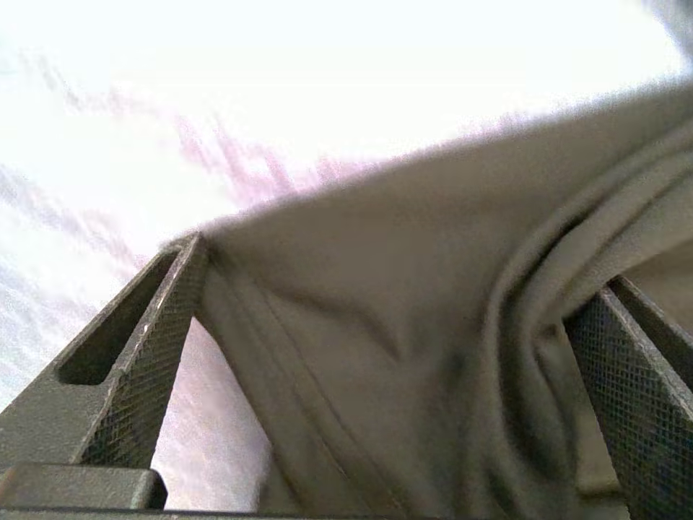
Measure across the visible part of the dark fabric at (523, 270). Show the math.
Physical size ≈ 8.4 cm
Edge pixels: (486, 142), (576, 452)
Size in the image = √((576 - 486)² + (452 - 142)²) = 323 px
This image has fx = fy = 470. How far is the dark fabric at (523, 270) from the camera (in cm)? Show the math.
Depth = focal length × physical size / size in the image = 470 × 8.4 / 323 = 12.2 cm
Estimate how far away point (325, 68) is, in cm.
13.7
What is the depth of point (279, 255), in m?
0.127
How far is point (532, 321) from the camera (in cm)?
11.6
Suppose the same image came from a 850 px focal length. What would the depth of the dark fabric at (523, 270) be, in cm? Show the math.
Depth = focal length × physical size / size in the image = 850 × 8.4 / 323 = 22.1 cm
